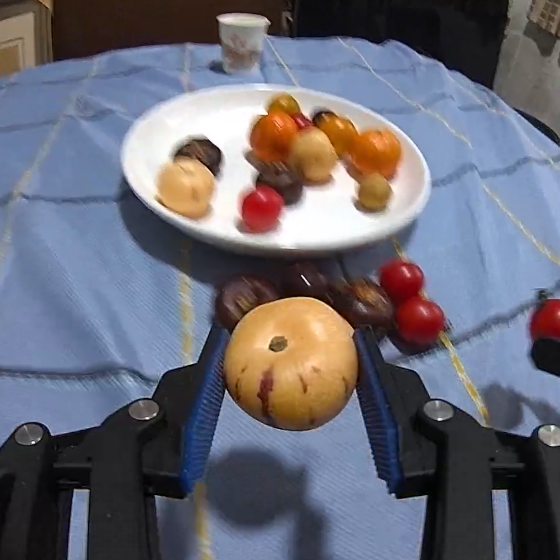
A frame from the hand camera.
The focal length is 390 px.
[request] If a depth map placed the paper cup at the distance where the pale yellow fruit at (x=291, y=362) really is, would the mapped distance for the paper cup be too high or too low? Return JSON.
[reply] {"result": "too low"}
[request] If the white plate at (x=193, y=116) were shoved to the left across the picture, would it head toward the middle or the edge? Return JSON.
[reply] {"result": "the edge"}
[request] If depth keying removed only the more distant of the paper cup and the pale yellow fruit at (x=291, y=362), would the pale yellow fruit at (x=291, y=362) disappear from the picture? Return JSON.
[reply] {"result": "no"}
